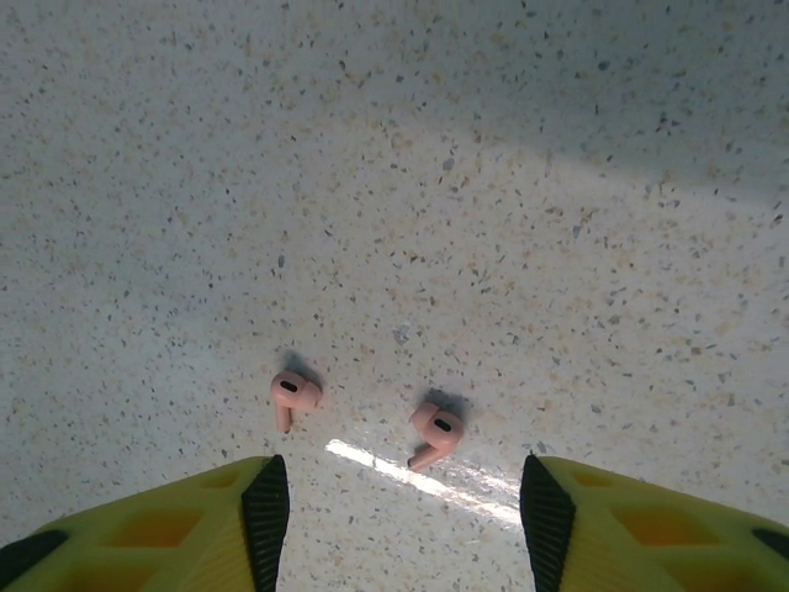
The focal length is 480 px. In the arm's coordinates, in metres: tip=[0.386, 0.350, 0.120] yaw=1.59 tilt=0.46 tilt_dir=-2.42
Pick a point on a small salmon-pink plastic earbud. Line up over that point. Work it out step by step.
Small salmon-pink plastic earbud: pixel (437, 424)
Where the gripper would land: (483, 356)
Error right in the picture ~ -0.017 m
Error up in the picture ~ -0.027 m
Picture right, in the arm's axes = (cos(yaw), sin(yaw)) = (cos(1.59), sin(1.59)) = (-0.019, 1.000)
Picture up, in the arm's axes = (-sin(yaw), cos(yaw)) = (-1.000, -0.019)
Move = error right * picture right + error up * picture up = -0.017 * (-0.019, 1.000) + (-0.027) * (-1.000, -0.019) = (0.027, -0.016) m
Goal = tip + move = (0.386, 0.350) + (0.027, -0.016) = (0.413, 0.334) m
Length of the move = sqrt(0.027**2 + (-0.016)**2) = 0.031 m
Lined up before the move (within 0.02 m)? 0.031 >= 0.02, so no
